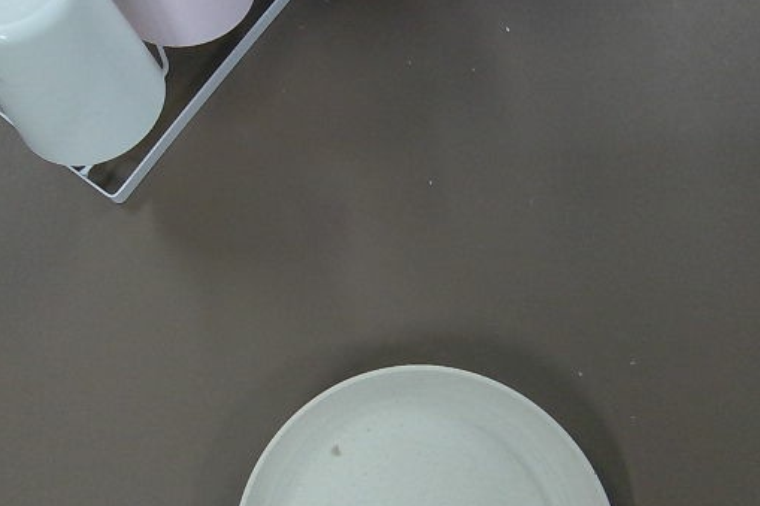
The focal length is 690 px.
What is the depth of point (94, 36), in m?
0.288
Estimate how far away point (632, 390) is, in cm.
39.2
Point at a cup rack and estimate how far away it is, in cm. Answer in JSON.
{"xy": [120, 193], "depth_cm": 41.3}
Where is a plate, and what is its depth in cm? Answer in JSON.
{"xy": [429, 494], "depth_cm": 38.2}
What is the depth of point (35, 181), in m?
0.428
